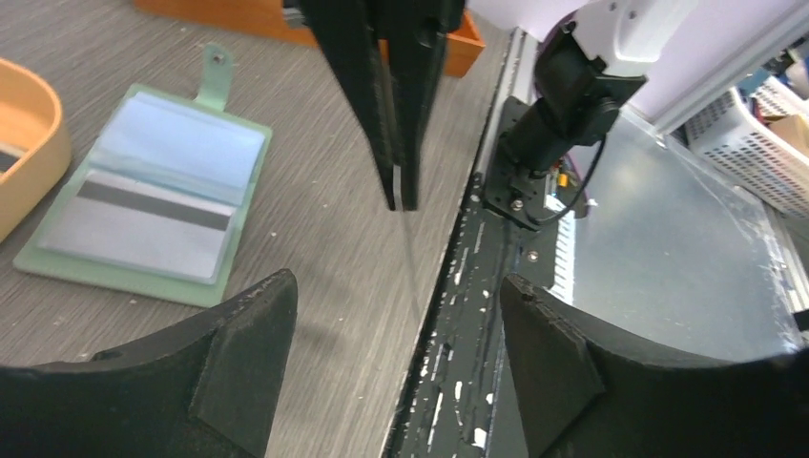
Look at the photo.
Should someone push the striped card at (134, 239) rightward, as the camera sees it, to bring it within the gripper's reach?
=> yes
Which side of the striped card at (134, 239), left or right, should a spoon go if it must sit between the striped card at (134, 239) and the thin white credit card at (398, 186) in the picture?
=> right
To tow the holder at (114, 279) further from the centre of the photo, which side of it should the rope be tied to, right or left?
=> left
